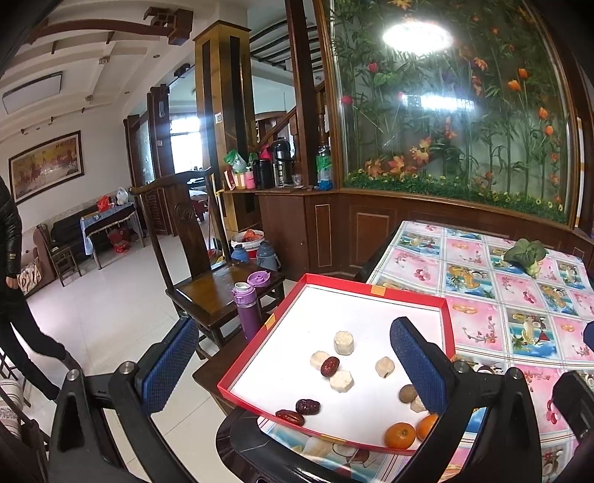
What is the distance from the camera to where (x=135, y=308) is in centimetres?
162.9

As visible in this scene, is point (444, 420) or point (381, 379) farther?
point (381, 379)

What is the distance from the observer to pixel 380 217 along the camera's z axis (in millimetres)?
1447

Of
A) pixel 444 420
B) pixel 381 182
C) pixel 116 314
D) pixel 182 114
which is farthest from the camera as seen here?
pixel 182 114

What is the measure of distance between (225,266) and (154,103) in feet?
10.604

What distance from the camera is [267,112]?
451.9 cm

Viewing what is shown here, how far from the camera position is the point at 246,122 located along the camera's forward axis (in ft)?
6.408

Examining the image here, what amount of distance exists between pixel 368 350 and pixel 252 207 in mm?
2104

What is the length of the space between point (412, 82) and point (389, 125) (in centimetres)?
36.0

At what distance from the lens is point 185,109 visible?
3.979 metres

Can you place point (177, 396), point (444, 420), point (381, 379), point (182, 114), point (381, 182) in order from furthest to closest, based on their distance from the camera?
point (182, 114) > point (381, 182) > point (177, 396) > point (381, 379) > point (444, 420)

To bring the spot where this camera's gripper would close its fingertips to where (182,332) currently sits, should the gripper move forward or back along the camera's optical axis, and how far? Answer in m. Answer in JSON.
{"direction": "back", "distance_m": 0.042}

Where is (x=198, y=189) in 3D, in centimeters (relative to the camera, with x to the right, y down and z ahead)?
(-175.4, -112.2, 381.0)

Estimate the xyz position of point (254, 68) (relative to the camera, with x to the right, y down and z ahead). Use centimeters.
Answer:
(-75.0, -339.2, 321.9)

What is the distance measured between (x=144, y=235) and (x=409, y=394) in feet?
13.893

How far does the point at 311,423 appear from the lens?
19.4cm

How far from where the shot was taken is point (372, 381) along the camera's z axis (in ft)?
0.775

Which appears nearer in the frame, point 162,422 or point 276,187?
point 162,422

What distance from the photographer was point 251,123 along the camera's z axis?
199.5 cm

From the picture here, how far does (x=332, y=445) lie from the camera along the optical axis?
17.3cm

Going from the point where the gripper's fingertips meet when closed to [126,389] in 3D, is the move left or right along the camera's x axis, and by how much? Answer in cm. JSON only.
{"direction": "left", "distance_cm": 5.4}

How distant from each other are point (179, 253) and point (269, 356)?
9.159ft

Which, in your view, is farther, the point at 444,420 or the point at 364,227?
the point at 364,227

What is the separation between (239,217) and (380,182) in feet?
4.419

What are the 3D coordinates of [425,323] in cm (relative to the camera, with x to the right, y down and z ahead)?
(21.1, 11.7, 31.3)

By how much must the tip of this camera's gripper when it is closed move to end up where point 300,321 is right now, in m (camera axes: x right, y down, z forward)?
(0.009, 0.075, 0.214)

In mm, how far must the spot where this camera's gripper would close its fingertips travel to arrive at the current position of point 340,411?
168
